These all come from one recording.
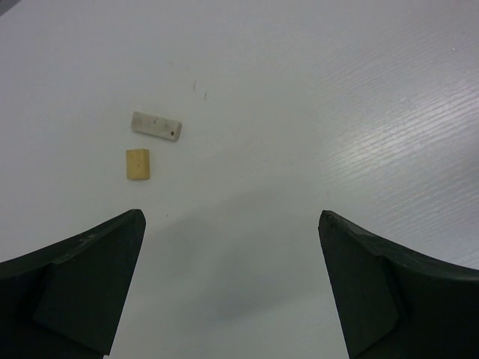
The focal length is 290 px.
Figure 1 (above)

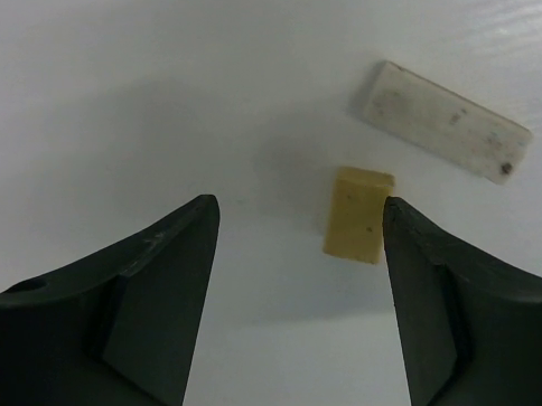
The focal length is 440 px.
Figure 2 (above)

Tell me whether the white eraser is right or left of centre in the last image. Right.
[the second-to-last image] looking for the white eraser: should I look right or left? Left.
